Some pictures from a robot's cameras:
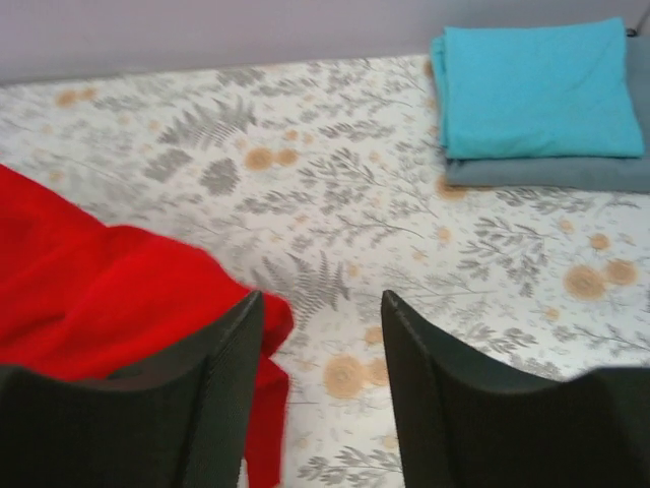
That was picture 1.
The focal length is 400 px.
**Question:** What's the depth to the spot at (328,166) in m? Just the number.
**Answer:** 0.538

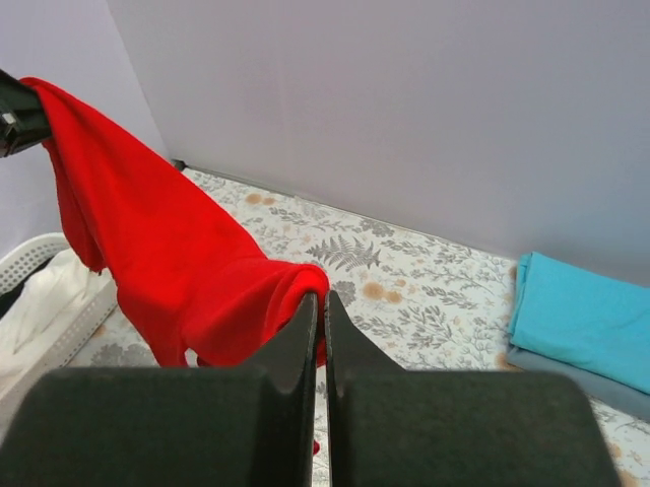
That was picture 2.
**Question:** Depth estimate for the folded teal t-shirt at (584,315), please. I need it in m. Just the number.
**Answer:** 0.660

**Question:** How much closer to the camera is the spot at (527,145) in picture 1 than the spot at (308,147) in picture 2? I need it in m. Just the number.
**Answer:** 0.416

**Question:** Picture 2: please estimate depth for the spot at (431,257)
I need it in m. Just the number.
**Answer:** 0.820

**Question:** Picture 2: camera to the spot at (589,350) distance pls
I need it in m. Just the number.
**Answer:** 0.610

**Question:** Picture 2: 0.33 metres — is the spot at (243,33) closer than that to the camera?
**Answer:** nope

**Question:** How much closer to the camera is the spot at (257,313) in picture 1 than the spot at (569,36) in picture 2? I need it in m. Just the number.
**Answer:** 0.397

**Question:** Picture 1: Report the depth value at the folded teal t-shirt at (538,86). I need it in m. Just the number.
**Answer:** 0.481

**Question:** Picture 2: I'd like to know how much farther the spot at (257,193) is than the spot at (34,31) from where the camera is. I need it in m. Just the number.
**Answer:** 0.275

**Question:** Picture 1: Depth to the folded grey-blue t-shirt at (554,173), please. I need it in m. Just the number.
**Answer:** 0.458

